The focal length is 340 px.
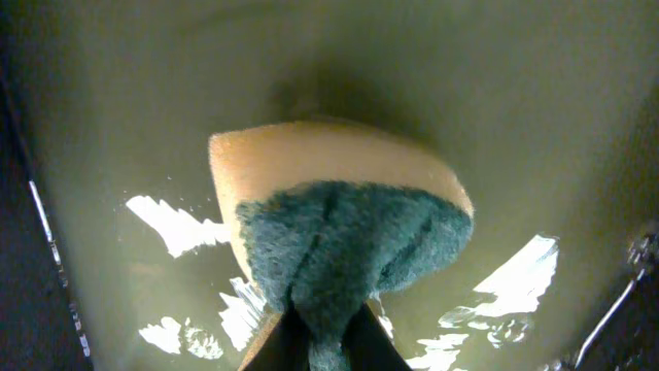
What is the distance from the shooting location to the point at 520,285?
10.1 cm

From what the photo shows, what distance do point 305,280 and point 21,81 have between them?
9.3 cm

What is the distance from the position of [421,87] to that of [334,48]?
0.073ft

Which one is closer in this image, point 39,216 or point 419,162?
point 419,162

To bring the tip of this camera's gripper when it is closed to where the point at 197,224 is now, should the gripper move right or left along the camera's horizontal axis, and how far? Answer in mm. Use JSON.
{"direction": "left", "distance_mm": 41}

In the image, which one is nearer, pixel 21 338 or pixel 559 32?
pixel 559 32

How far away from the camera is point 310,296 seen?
3.00 inches

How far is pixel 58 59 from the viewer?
0.086m

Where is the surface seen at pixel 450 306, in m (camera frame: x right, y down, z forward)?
(0.039, 0.039, 0.109)

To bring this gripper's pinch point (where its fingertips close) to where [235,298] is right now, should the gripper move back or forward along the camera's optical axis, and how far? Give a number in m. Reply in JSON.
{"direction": "forward", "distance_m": 0.024}

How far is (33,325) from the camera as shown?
111 millimetres

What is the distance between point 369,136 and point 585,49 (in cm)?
5.0

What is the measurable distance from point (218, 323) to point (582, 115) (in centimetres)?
13.2

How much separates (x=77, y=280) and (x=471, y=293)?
0.138m

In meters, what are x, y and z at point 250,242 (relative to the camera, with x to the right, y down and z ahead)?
(-0.018, 0.013, 0.075)

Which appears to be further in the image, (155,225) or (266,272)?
(155,225)

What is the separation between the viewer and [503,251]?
0.318 ft

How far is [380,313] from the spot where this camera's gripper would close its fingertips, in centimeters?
2.7

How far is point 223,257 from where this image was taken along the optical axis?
0.111 metres

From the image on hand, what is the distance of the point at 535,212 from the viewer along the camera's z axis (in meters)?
0.090

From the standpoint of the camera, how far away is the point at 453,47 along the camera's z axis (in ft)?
0.243

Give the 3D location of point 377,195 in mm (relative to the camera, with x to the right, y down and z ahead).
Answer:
(10, 2, 72)

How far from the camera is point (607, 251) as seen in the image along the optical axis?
3.63 inches

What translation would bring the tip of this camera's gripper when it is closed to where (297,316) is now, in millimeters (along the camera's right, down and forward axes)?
(-7, -5, -21)

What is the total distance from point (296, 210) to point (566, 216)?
0.240ft
